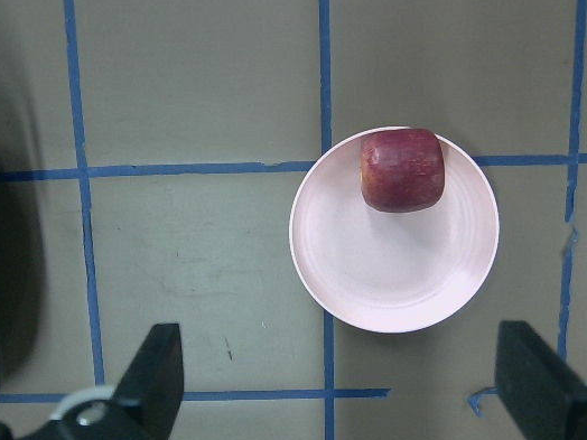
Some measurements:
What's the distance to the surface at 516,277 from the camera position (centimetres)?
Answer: Approx. 52.5 centimetres.
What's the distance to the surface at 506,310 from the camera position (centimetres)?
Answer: Approx. 53.2 centimetres.
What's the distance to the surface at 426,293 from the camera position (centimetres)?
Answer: Approx. 51.9 centimetres.
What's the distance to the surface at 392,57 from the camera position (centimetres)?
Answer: Approx. 49.2 centimetres.
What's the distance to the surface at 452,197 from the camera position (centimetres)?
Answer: Approx. 50.3 centimetres.
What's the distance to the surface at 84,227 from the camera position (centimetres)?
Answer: Approx. 52.6 centimetres.
